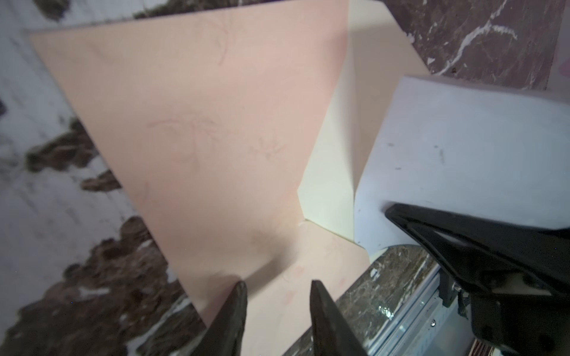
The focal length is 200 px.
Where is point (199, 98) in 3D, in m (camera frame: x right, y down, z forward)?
(-0.027, -0.026, 0.070)

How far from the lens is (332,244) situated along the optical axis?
0.126 m

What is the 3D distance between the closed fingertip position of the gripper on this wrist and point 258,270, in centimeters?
1.3

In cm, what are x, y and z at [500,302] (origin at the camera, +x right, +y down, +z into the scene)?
(13.3, 7.0, 11.9)

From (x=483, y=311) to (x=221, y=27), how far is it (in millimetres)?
204

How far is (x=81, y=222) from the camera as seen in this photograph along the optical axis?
0.061 meters

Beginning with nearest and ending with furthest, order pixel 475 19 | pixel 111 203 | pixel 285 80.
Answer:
pixel 111 203, pixel 285 80, pixel 475 19

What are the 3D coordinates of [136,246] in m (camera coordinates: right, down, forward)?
(-0.050, 0.023, 0.070)

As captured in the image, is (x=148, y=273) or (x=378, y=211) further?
(x=378, y=211)

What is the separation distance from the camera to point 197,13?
6.5 centimetres

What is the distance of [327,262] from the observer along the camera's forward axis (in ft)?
0.416

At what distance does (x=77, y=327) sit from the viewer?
6.6 centimetres

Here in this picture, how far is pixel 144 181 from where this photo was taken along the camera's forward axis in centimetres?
6.7

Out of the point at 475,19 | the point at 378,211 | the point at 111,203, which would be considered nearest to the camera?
the point at 111,203

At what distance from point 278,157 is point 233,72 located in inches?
1.45

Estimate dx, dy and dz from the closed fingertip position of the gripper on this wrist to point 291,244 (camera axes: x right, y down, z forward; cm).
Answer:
(0.8, -1.7, 1.3)

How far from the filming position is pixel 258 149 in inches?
3.36

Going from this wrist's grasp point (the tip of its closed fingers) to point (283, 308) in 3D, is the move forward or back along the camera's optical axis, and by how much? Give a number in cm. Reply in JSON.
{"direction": "forward", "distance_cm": 2.1}

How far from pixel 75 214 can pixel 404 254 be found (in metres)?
0.227

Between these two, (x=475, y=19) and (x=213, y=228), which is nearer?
(x=213, y=228)

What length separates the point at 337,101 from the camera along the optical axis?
0.102m

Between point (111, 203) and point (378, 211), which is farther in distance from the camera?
point (378, 211)

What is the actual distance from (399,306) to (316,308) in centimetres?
18.4

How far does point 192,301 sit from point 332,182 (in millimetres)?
87

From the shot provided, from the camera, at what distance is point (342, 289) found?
14.3 cm

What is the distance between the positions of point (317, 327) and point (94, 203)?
0.297 ft

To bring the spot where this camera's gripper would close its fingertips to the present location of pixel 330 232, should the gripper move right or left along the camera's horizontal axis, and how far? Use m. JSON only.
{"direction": "right", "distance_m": 0.033}
